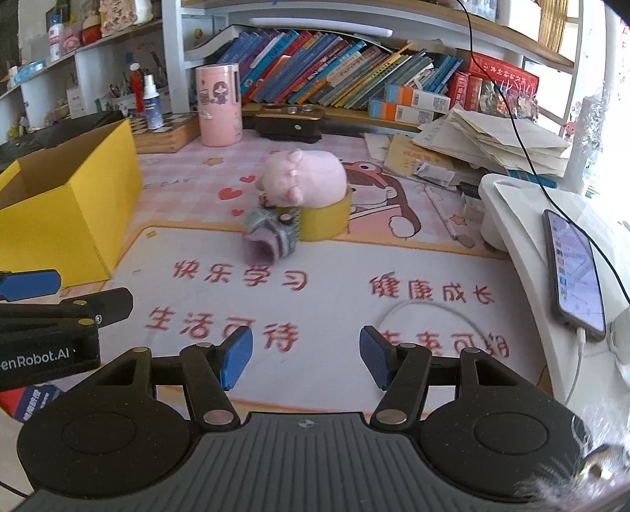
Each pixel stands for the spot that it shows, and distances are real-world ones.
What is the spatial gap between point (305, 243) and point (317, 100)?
0.48 metres

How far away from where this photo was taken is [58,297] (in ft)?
0.80

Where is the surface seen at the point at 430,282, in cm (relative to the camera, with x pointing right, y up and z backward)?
(12.9, -2.1, -28.2)

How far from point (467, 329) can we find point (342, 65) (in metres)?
0.60

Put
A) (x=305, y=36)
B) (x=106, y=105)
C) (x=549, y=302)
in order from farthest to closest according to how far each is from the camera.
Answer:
(x=106, y=105) → (x=305, y=36) → (x=549, y=302)

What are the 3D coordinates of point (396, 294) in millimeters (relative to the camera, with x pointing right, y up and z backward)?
(88, -31, -269)

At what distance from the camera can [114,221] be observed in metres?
0.29

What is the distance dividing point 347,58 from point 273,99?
0.672ft

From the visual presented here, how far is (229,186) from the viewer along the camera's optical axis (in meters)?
0.41

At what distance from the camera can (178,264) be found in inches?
11.40

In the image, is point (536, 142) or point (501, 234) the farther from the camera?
point (536, 142)

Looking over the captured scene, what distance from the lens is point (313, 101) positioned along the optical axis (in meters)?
0.64

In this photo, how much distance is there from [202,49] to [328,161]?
1.732ft

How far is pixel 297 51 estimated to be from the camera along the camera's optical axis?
55.1 cm

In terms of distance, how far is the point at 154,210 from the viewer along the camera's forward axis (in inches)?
14.31

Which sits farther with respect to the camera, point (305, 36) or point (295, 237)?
point (305, 36)

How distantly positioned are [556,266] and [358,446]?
0.914ft

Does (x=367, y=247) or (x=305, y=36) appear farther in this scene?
(x=305, y=36)

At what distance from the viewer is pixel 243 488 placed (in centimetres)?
3.7

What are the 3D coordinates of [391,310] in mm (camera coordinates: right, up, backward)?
(78, -44, -255)

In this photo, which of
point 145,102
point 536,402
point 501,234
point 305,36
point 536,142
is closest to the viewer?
point 536,402

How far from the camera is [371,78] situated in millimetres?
566

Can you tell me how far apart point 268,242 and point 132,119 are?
64.0 centimetres
